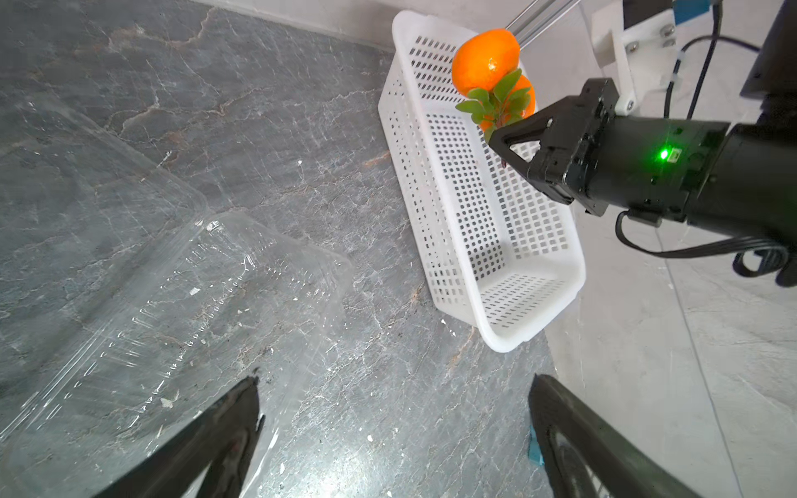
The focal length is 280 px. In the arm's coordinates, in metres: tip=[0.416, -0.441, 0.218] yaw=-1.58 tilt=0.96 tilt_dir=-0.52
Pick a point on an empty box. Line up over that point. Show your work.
Empty box: pixel (194, 301)
Going straight down, the gripper lands at: (269, 361)
Gap right in the image: about -0.063 m
Gap up in the image: about 0.044 m
Image right, in the arm's axes = (cos(yaw), sin(yaw)) = (cos(-1.58), sin(-1.58)) = (-0.009, -1.000)
Image up, in the arm's axes = (-sin(yaw), cos(yaw)) = (1.000, -0.009)
Move = gap right * image right + gap up * image up = -0.063 * (-0.009, -1.000) + 0.044 * (1.000, -0.009) = (0.045, 0.063) m
Target = tip + move = (0.416, -0.441) + (0.045, 0.063) = (0.461, -0.378) m
Length of the move = sqrt(0.045^2 + 0.063^2) = 0.077 m
Lined up before moving (within 0.02 m)? 0.077 >= 0.02, so no
